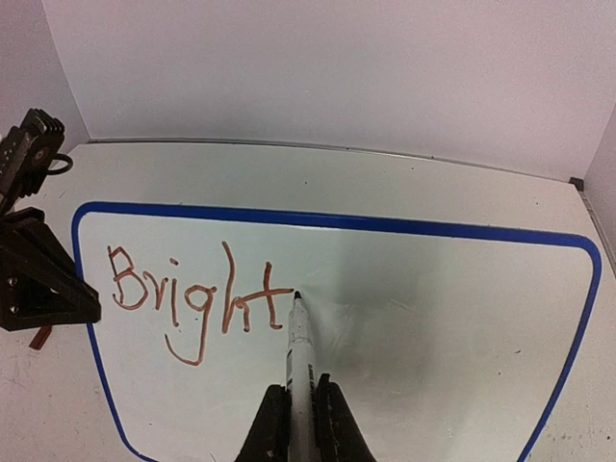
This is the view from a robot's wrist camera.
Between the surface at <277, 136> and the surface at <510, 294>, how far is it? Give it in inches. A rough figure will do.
22 inches.
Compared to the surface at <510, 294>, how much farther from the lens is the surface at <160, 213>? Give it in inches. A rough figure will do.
1 inch.
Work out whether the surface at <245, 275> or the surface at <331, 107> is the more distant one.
The surface at <331, 107>.
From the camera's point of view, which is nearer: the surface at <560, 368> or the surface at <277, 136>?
The surface at <560, 368>.
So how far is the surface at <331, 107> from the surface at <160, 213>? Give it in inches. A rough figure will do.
18 inches.
